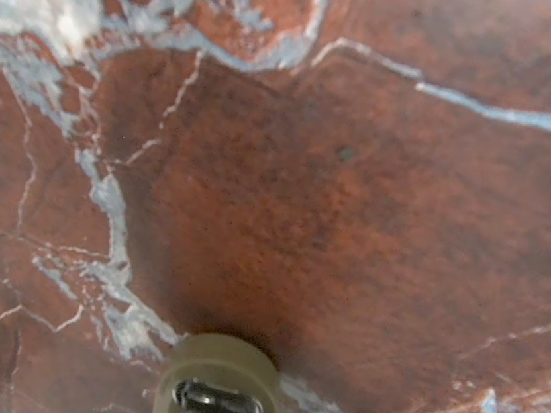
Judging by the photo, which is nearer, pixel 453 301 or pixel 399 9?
pixel 399 9

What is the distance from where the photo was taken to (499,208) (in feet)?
0.267

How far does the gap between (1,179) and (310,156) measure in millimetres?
60

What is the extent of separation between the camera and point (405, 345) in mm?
96

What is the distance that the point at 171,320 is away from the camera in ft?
0.316

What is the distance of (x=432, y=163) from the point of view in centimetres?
7.8

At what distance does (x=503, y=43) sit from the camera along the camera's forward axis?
69 millimetres

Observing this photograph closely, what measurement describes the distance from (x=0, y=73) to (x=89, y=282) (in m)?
0.044

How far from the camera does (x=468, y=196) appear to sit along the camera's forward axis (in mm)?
81

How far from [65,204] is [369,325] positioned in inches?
2.56

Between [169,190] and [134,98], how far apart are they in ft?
0.056

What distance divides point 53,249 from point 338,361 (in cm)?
6.5

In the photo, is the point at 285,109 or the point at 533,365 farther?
the point at 533,365

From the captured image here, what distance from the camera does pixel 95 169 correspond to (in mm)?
80

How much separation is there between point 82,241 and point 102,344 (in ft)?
0.091

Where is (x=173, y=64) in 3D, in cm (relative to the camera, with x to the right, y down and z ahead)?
(-1.7, -2.2, 7.1)

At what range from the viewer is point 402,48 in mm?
70

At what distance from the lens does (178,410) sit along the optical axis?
8.9 centimetres

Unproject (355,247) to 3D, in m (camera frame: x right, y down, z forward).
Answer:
(0.014, 0.007, 0.086)

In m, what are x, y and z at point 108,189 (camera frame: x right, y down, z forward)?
(-0.033, -0.003, 0.082)
